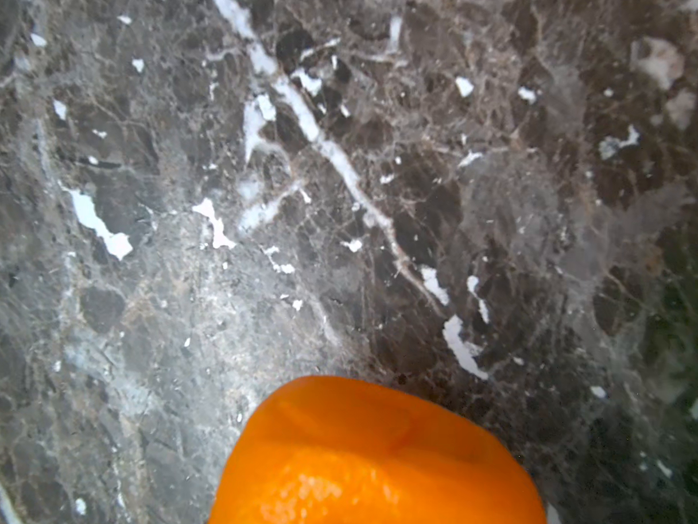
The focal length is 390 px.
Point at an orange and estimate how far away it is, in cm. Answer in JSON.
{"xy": [400, 489], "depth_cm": 6.3}
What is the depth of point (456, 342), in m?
0.127
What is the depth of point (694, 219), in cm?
11.9
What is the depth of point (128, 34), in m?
0.140
